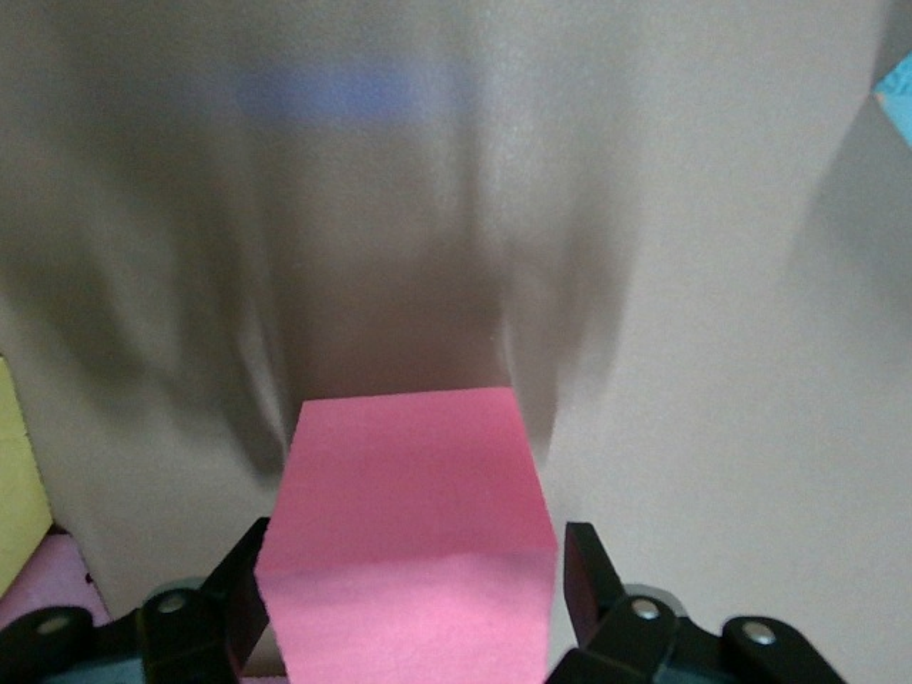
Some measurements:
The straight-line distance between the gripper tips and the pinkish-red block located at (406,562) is 2.5 inches.
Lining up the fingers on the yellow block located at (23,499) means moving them 4.4 inches to the left and 0.8 inches up.
